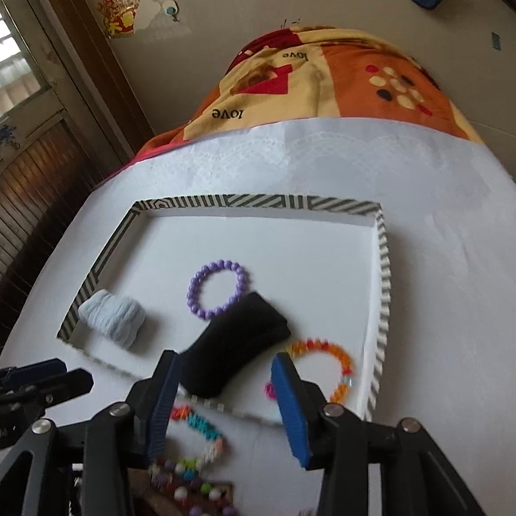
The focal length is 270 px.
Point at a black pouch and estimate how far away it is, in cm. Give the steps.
Pixel: (235, 345)
Endpoints: (209, 322), (245, 366)
Span in the image = √((245 − 209)² + (366 − 322)²) = 57 px
Actual span ≈ 4.8 cm
Depth = focal length × actual span / span in the image = 270 × 4.8 / 57 = 22.7 cm
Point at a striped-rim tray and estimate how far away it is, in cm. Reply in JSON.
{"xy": [382, 297], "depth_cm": 20.0}
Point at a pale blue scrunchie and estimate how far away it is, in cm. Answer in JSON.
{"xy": [112, 318], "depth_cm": 25.6}
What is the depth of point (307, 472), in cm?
16.4
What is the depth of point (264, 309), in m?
0.231
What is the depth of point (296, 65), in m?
0.390
